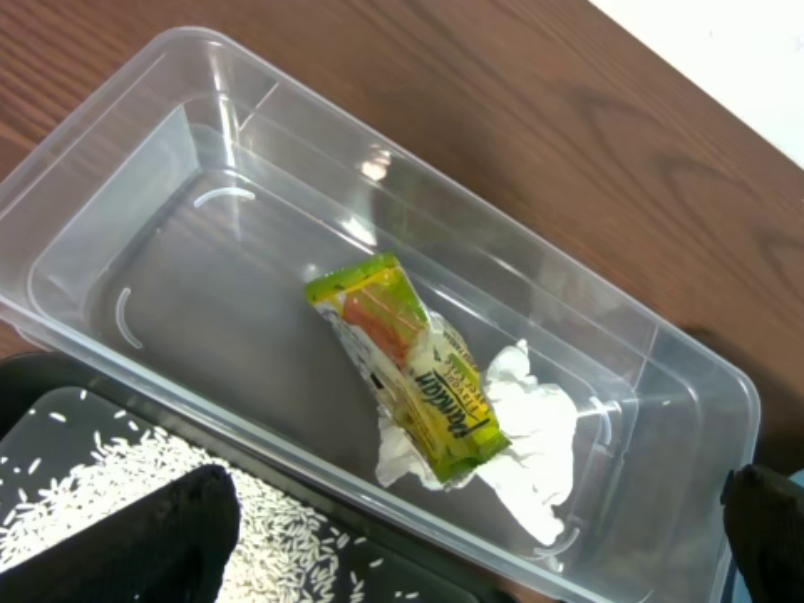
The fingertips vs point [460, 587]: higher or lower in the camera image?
higher
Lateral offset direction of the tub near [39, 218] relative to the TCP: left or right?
left
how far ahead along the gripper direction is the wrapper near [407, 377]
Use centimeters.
16.5 centimeters
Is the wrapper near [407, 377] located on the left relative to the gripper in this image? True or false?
true
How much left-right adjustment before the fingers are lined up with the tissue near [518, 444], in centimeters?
2.1 centimeters to the right
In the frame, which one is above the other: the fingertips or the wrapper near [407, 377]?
the wrapper near [407, 377]
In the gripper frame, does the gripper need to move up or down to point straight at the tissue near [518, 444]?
down
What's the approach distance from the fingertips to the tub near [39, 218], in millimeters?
117 millimeters
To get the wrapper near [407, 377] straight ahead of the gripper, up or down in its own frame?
down
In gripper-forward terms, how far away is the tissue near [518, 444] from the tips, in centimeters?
16.5 centimeters
